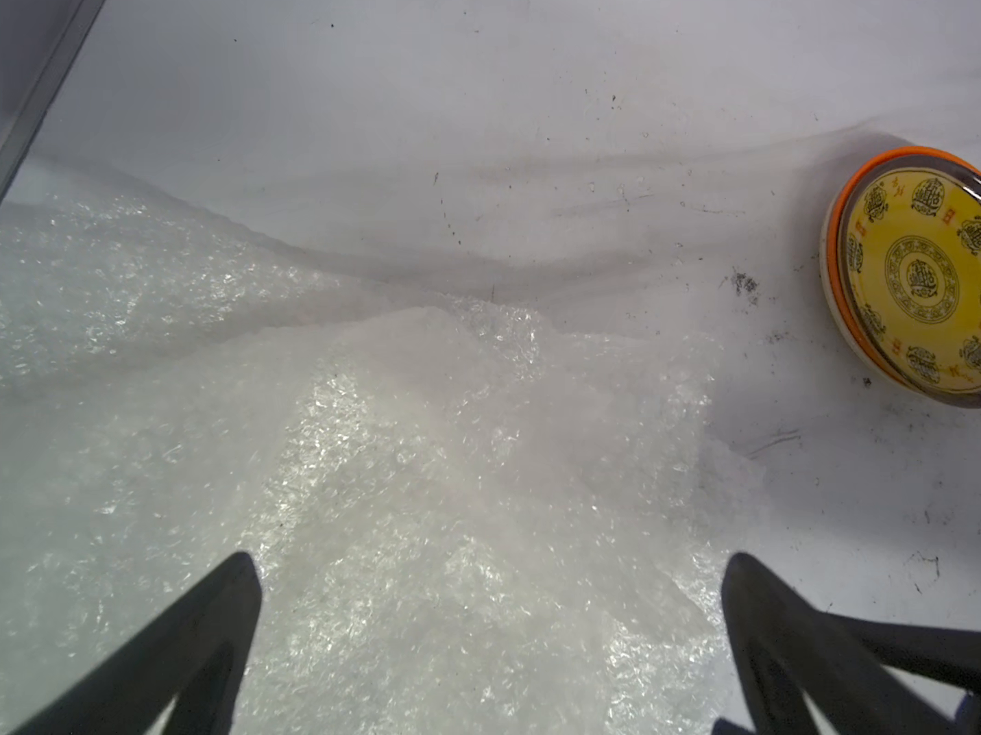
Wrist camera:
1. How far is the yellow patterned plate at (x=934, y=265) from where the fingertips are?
14.4 inches
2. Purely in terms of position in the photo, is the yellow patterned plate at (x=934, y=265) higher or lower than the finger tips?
higher
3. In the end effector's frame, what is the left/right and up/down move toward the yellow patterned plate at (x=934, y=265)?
right by 11.3 inches, down by 0.8 inches
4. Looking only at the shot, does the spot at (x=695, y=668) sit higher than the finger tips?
no
